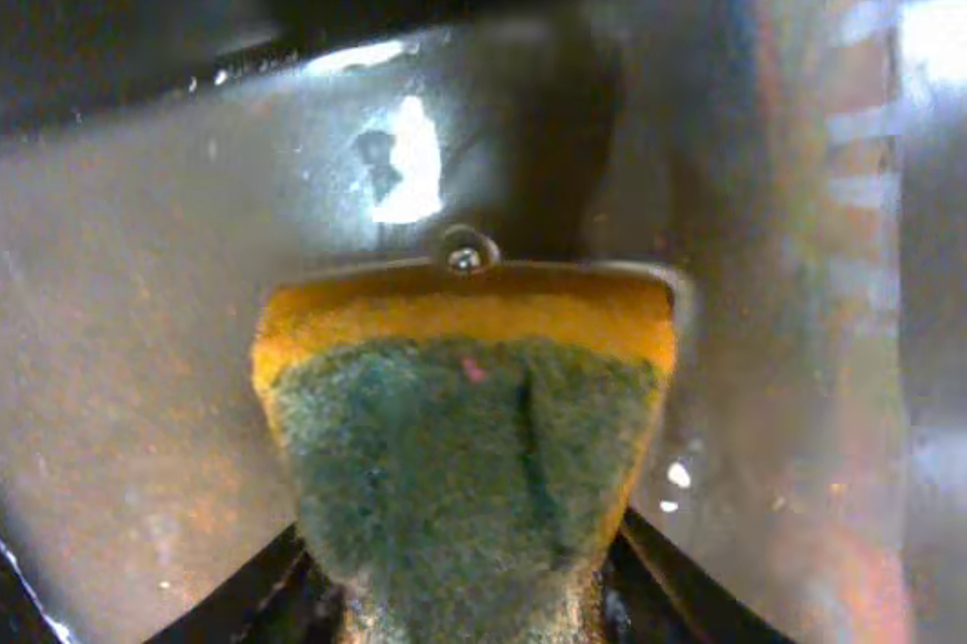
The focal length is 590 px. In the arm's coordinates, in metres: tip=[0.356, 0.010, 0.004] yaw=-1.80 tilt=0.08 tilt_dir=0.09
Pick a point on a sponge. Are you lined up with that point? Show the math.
Sponge: pixel (460, 392)
Going straight down, the gripper lands at: (469, 502)
Error right in the picture ≈ 0.000 m
Error up in the picture ≈ 0.036 m
Picture right, in the arm's axes = (cos(yaw), sin(yaw)) = (cos(-1.80), sin(-1.80)) = (-0.227, -0.974)
Picture up, in the arm's axes = (-sin(yaw), cos(yaw)) = (0.974, -0.227)
Move = error right × picture right + error up × picture up = 0.000 × (-0.227, -0.974) + 0.036 × (0.974, -0.227) = (0.035, -0.008) m
Target = tip + move = (0.356, 0.010) + (0.035, -0.008) = (0.391, 0.002) m
Distance to move = √(0.035² + (-0.008)²) = 0.036 m
Lined up (within 0.02 m)? 0.036 ≥ 0.02, so no
